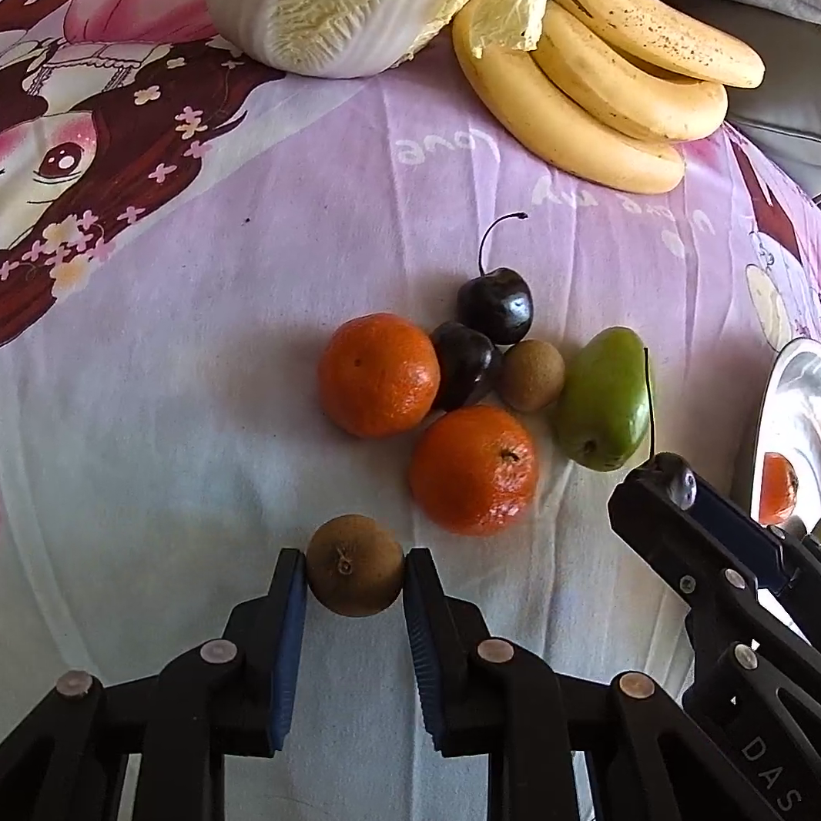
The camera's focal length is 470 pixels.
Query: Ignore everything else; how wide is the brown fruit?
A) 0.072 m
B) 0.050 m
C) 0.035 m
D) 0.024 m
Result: D)
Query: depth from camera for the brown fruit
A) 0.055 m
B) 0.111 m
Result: B)
